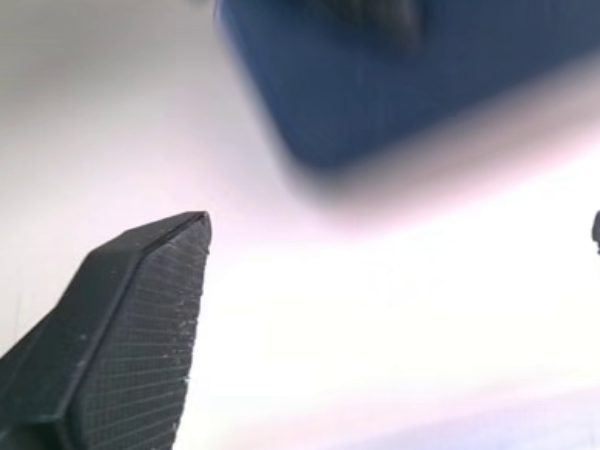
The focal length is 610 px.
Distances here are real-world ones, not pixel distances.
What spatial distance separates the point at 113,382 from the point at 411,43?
0.13m

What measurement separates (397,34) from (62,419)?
0.456 ft

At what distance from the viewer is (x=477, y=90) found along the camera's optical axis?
0.537ft

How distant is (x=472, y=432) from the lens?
158 millimetres

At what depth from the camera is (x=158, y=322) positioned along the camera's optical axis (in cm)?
8.1

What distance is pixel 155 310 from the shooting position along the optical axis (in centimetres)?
8.0

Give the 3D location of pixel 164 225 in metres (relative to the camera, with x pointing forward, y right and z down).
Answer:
(0.093, -0.020, 0.000)

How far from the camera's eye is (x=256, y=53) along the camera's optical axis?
17.4cm

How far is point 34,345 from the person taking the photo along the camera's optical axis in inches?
2.62

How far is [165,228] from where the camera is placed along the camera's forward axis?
0.294 ft

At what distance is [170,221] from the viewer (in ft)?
0.32

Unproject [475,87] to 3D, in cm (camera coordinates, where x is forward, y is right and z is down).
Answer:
(16.4, 4.9, -3.8)

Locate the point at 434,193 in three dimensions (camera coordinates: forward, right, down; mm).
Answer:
(191, 43, -10)

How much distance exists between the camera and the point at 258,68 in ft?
0.57
